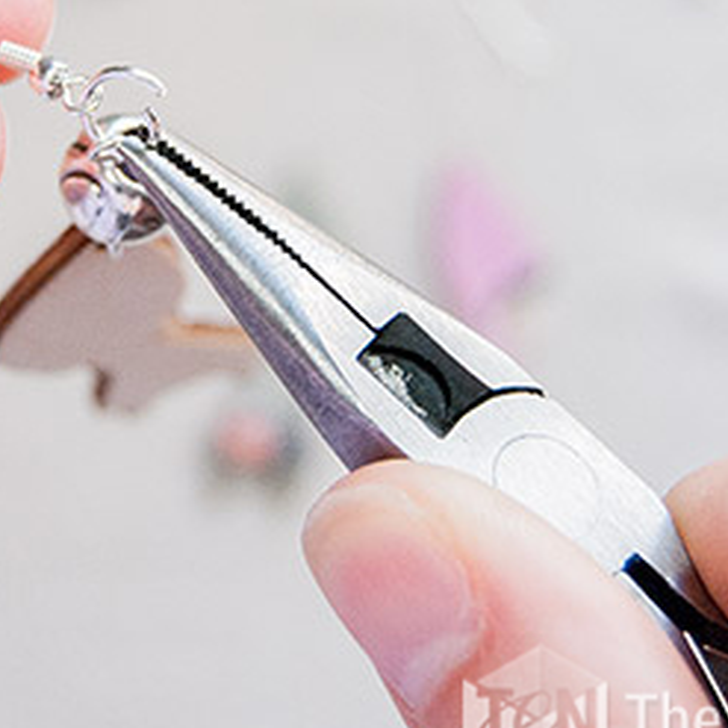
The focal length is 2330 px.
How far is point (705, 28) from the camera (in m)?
0.235
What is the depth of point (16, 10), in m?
0.183
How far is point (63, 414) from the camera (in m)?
0.215
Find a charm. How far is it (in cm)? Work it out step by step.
Pixel: (113, 322)
Edge pixels: (1, 299), (254, 352)
Span in pixels = sqrt((254 - 1)^2 + (352 - 299)^2) = 258 px
Actual span: about 2.1 cm
Distance from the camera = focal length * actual span / span in pixels = 2330 * 2.1 / 258 = 19.0 cm
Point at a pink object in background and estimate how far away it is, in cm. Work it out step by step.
Pixel: (478, 252)
Edge pixels: (461, 163), (499, 340)
Span in pixels = sqrt((499 - 461)^2 + (340 - 163)^2) = 181 px
Actual span: about 1.7 cm
Distance from the camera = focal length * actual span / span in pixels = 2330 * 1.7 / 181 = 21.9 cm
